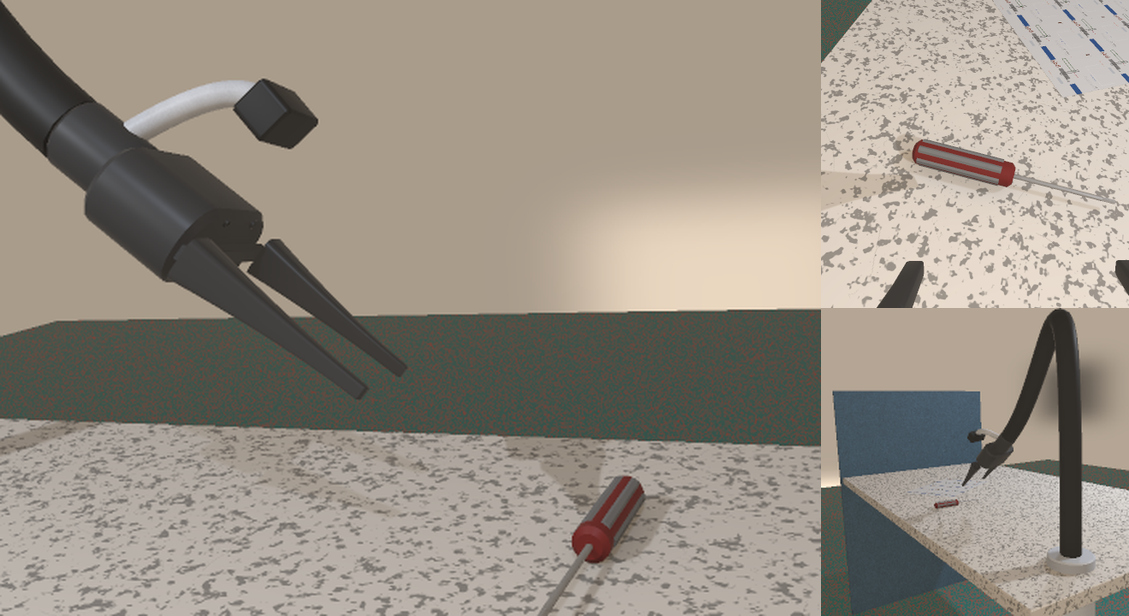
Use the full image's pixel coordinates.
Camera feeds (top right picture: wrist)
### depth from camera for the sheet of paper
Reply in plain English.
The distance between the camera and the sheet of paper comes out to 0.403 m.

### Which side would I find the sheet of paper on relative to my fingers, left or right? Reply in plain English.
With respect to the fingers, the sheet of paper is located on the right.

### Project the fingertip-to-screwdriver vector onto the approach axis: how long is it? Reply in plain English.
Counting only the direction the gripper points, the screwdriver is ahead of the jaw tips by 0.120 m.

### Would a move to the left bring the gripper in line with the screwdriver? Reply YES or NO.
YES.

### To aim straight at the sheet of paper, how far up or down in the gripper frame should the gripper travel? Reply in plain English.
In the gripper's frame, the sheet of paper's up/down displacement from the approach line is 0.121 m up.

